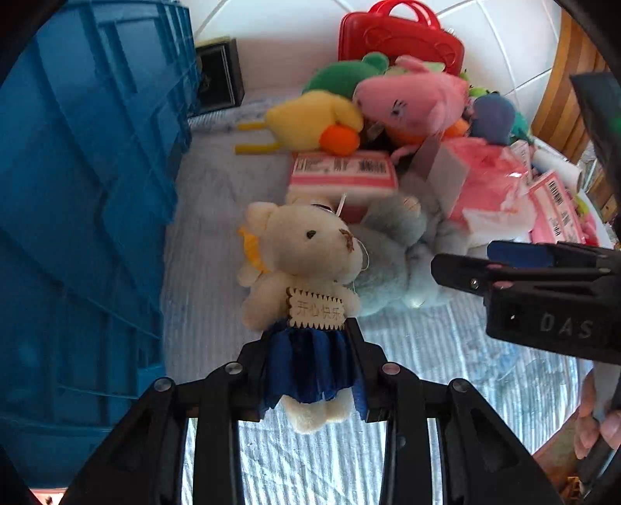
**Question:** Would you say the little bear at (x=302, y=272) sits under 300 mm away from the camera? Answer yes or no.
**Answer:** yes

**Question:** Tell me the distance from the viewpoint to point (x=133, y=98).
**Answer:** 125 mm

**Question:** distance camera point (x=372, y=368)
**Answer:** 75 mm

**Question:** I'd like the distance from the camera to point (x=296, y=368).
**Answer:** 82 mm

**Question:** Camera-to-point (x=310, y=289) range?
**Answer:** 106 mm

